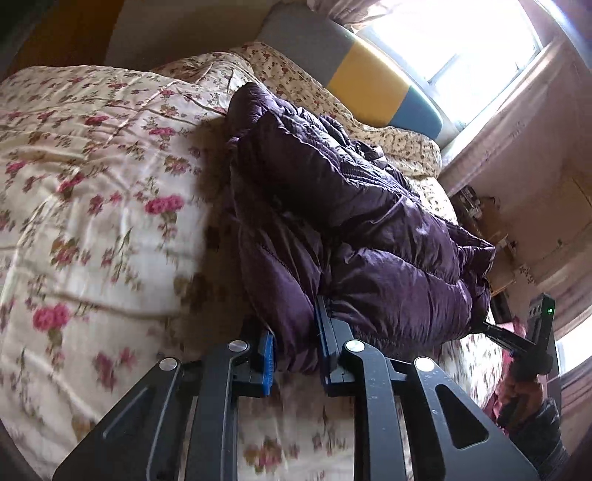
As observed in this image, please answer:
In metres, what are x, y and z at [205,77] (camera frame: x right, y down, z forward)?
(-0.212, -0.402, 0.395)

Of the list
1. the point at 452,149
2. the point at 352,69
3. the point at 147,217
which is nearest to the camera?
the point at 147,217

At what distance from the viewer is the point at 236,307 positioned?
0.149 m

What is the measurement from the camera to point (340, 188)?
0.133m

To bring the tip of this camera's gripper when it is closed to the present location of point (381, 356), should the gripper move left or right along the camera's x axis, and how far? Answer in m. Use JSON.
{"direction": "right", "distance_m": 0.030}

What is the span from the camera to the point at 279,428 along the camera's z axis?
0.367 ft

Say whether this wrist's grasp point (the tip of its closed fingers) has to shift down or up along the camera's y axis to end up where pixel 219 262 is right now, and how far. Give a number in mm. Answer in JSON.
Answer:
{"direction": "up", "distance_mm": 25}

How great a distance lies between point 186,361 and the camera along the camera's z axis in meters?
0.113

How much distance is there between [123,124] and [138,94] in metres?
0.091

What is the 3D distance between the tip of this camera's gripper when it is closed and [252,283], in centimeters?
3.4

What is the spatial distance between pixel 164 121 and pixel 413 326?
31.3 cm

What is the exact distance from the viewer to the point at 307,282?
0.387 feet

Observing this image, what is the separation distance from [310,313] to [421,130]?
4.411 feet

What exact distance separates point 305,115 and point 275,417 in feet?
1.240

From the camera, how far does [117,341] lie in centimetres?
9.4

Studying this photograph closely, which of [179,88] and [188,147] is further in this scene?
[179,88]

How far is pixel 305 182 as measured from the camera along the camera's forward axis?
13.3 cm

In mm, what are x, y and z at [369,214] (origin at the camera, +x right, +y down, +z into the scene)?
(48, -22, 143)

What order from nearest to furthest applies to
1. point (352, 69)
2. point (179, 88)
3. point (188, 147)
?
point (188, 147) → point (179, 88) → point (352, 69)

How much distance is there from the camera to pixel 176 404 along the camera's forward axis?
0.054 meters

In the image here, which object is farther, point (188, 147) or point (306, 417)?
point (188, 147)

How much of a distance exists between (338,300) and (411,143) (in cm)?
125.0

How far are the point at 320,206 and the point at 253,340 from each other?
0.285 ft

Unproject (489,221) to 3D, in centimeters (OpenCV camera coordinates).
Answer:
(186.1, -26.6, 160.5)

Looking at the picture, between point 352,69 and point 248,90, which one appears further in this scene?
point 352,69

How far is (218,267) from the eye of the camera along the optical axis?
0.158 metres

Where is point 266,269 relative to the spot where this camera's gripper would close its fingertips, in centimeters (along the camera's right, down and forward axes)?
(-1.4, -2.5, -2.0)
